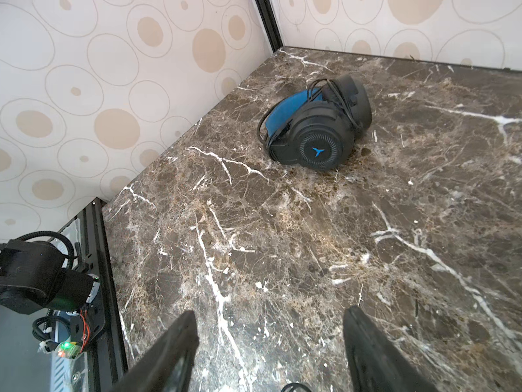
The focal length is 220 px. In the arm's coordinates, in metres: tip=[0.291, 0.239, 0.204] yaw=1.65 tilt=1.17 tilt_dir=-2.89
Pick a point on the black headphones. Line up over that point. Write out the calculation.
Black headphones: at (318, 136)
Going straight down, the gripper lands at: (336, 354)
Error right in the picture ≈ 0.030 m, ignoring height (the point only appears left of the landing spot because of the viewpoint)
Error up in the picture ≈ 0.235 m
Picture right, in the arm's axes = (cos(yaw), sin(yaw)) = (cos(1.65), sin(1.65)) = (-0.079, 0.997)
Picture up, in the arm's axes = (-sin(yaw), cos(yaw)) = (-0.997, -0.079)
Move = error right × picture right + error up × picture up = 0.030 × (-0.079, 0.997) + 0.235 × (-0.997, -0.079) = (-0.237, 0.011) m
Target = tip + move = (0.291, 0.239) + (-0.237, 0.011) = (0.054, 0.250) m
Distance to move = √((-0.237)² + 0.011²) = 0.237 m
Already lined up (within 0.02 m)? 0.237 ≥ 0.02, so no
